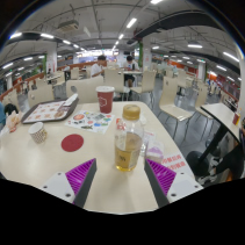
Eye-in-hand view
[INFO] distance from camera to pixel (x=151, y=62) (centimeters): 590.7
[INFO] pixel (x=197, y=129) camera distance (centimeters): 170.1
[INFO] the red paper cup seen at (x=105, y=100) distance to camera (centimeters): 46.6
